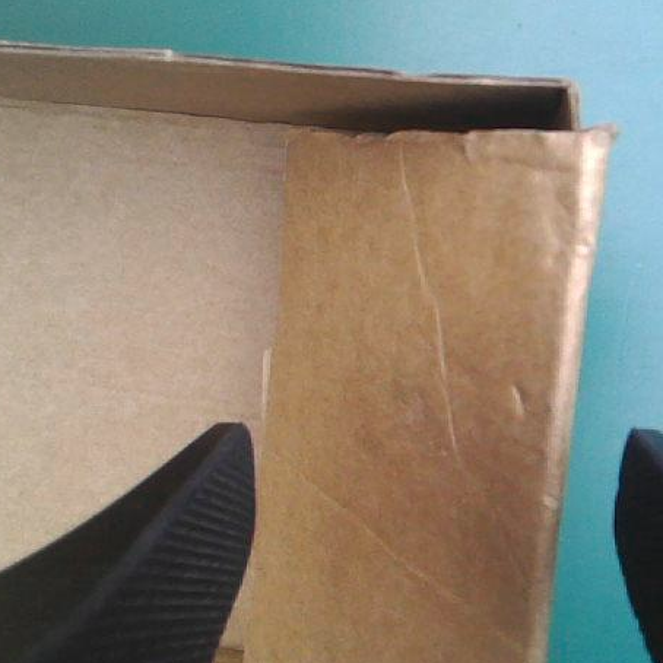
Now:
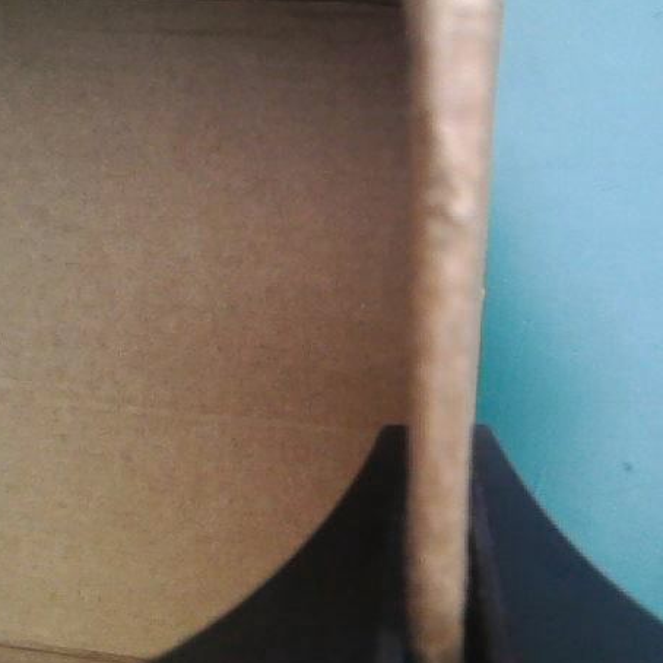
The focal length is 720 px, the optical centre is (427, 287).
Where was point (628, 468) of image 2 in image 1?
out of view
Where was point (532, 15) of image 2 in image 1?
out of view
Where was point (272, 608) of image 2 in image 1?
on the gripper
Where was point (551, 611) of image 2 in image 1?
on the gripper
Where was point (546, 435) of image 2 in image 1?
[653, 404]
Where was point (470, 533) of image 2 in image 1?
on the gripper
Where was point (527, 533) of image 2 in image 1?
on the gripper
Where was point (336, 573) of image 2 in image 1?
on the gripper
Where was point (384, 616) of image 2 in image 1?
on the gripper
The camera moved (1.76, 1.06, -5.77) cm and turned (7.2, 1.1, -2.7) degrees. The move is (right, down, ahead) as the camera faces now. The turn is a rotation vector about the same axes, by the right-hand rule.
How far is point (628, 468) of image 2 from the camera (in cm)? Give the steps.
Same point in image 1: out of view, so can't triangulate
Depth by eye ~ 27.5 cm
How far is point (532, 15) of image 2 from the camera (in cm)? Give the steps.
Same point in image 1: out of view, so can't triangulate
Depth by eye ~ 27.2 cm
